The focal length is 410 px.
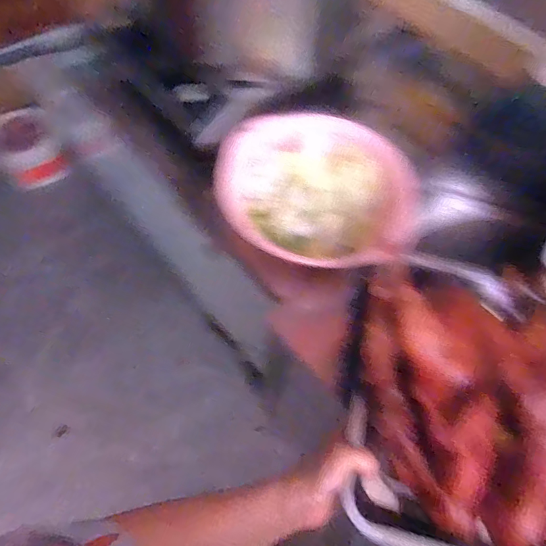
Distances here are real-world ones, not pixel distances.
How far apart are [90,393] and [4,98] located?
4.125 ft

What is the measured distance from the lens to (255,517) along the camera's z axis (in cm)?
36.3

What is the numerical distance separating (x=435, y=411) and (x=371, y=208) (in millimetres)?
308

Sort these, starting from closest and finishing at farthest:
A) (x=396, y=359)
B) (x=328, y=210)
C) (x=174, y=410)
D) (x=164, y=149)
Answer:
(x=396, y=359) < (x=328, y=210) < (x=174, y=410) < (x=164, y=149)

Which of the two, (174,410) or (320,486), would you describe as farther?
(174,410)

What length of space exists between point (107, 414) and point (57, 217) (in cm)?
74.8

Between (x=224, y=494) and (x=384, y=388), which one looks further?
(x=384, y=388)

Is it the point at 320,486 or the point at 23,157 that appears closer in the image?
the point at 320,486

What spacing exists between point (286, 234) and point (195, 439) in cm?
94.7

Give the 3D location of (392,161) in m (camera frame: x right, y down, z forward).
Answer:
(0.175, -0.163, 0.598)

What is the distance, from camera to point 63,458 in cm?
126.5

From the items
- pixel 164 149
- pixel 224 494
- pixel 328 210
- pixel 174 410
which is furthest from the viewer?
pixel 164 149

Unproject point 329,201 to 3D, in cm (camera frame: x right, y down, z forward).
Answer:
(8.3, -10.6, 60.1)

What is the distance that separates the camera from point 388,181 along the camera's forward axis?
0.594 metres

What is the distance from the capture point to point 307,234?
58.0 cm

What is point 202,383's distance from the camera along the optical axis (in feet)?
4.388

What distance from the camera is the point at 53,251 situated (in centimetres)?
149.7

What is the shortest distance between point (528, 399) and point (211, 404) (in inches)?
42.29

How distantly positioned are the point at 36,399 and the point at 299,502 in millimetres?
1220

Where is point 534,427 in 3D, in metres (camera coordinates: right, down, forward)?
(0.223, 0.132, 0.348)

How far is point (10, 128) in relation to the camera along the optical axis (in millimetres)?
1563

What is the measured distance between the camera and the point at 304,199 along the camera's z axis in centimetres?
60.1

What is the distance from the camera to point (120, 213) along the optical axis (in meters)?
1.540
